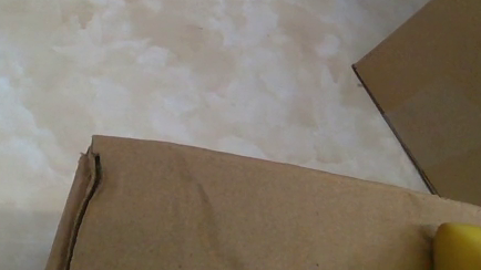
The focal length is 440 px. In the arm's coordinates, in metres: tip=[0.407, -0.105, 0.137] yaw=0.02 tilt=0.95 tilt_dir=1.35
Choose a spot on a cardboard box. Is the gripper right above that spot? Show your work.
Cardboard box: pixel (187, 248)
Where the gripper would land: (208, 247)
Offset right in the image ≈ -0.005 m
Offset up in the image ≈ -0.001 m
Image right, in the arm's axes = (cos(yaw), sin(yaw)) = (cos(0.02), sin(0.02)) = (1.000, 0.020)
Image up, in the arm's axes = (-sin(yaw), cos(yaw)) = (-0.020, 1.000)
Move = offset right * image right + offset up * image up = -0.005 * (1.000, 0.020) + (-0.001) * (-0.020, 1.000) = (-0.005, -0.001) m
Goal = tip + move = (0.407, -0.105) + (-0.005, -0.001) = (0.402, -0.106) m
Distance to move = sqrt((-0.005)^2 + (-0.001)^2) = 0.005 m
Lined up (within 0.02 m)? 0.005 < 0.02, so yes
